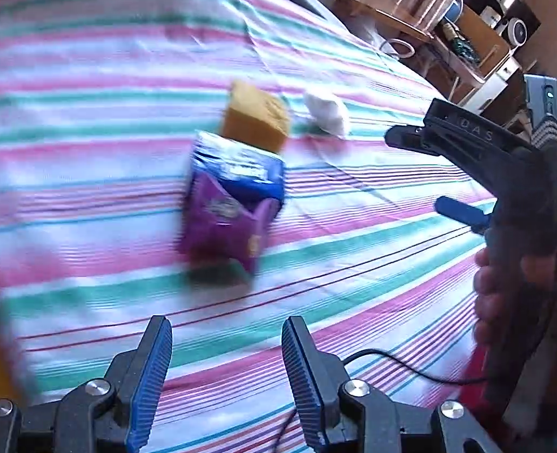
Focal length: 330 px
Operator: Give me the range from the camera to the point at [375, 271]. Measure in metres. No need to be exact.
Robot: 0.28
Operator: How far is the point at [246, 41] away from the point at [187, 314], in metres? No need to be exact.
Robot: 0.35
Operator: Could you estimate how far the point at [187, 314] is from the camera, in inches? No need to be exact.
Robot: 7
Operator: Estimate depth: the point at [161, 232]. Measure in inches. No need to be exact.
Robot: 8
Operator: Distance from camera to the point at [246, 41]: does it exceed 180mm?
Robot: yep
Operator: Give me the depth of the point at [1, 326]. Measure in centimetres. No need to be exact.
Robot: 13
